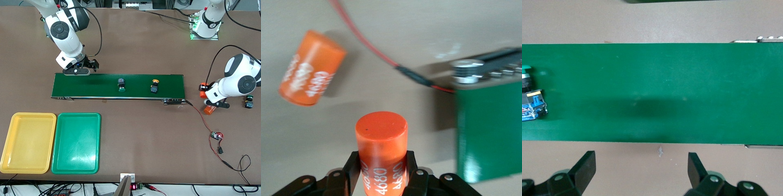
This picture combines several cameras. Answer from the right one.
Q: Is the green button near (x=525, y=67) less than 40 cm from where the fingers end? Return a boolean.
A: true
